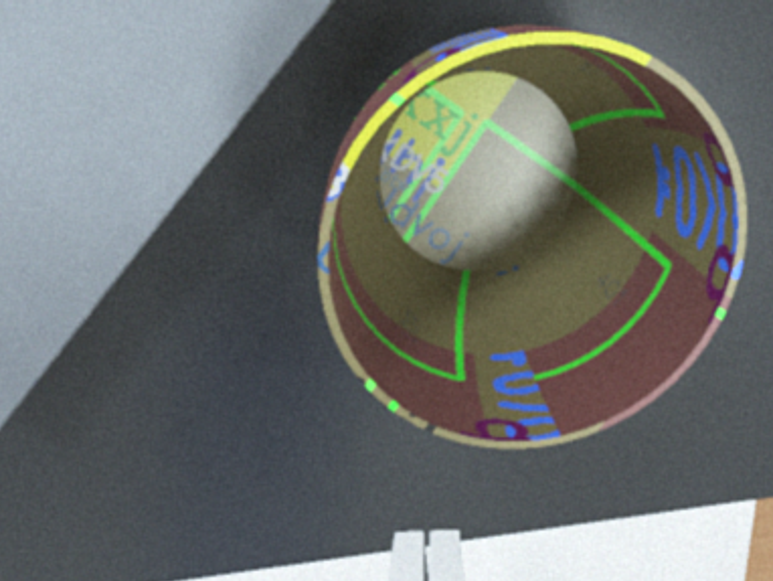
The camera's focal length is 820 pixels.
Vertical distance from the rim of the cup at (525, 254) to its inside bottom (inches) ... 2
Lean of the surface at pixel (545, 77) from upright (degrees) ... 23
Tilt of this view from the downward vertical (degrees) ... 23
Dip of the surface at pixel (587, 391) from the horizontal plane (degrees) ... 87
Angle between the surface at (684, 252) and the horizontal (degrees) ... 84
